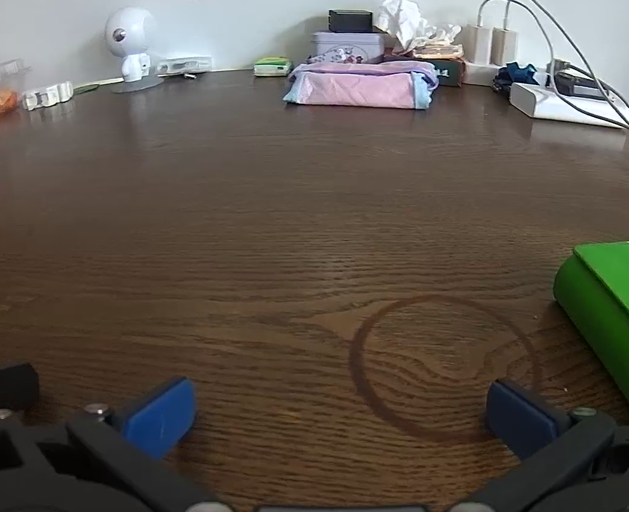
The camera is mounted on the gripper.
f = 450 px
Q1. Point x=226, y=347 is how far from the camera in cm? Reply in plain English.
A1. Maybe 18.2 centimetres.

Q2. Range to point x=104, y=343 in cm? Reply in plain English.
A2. About 18.4 centimetres from the camera.

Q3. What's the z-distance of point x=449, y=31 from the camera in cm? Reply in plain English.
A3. It's roughly 56.5 centimetres from the lens.

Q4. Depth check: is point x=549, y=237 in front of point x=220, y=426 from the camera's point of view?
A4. No

